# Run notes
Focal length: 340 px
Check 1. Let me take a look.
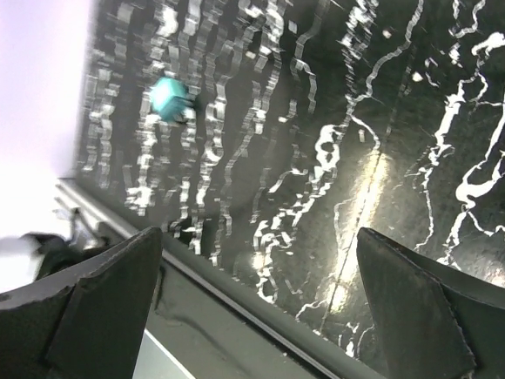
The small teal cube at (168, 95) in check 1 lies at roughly 446 mm from the camera.
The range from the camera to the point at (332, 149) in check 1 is 326 mm.
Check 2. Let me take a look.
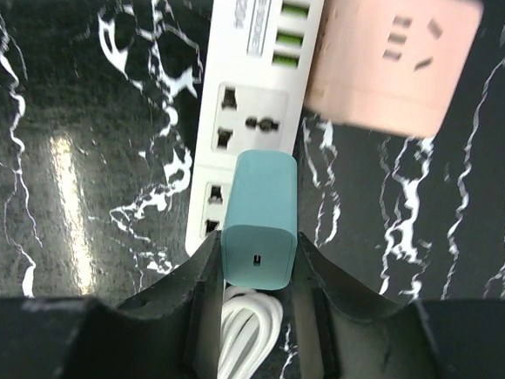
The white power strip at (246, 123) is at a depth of 166 mm.
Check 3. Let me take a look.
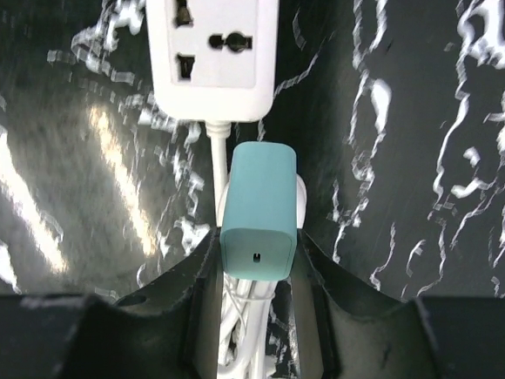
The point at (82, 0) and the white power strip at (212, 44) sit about 72 mm from each other.
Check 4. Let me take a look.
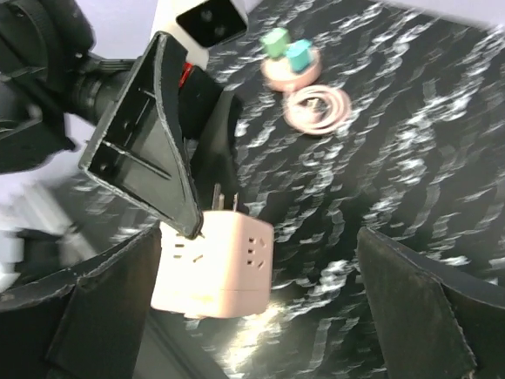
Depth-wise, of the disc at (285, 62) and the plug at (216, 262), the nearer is the plug.
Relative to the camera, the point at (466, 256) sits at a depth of 416 mm.
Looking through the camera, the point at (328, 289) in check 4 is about 445 mm away.
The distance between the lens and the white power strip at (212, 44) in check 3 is 123 mm.
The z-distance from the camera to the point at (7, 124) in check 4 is 261 mm.
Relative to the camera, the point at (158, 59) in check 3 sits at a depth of 127 mm.
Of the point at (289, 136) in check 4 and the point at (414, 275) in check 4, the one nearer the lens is the point at (414, 275) in check 4.
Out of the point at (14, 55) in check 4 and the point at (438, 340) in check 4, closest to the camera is the point at (438, 340) in check 4.
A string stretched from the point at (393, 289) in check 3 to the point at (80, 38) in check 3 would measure 235 mm.
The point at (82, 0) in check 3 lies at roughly 150 mm from the camera.
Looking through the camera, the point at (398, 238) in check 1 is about 287 mm away.
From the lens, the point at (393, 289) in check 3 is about 231 mm away.
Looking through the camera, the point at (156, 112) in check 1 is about 464 mm away.
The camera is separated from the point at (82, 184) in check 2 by 201 mm.
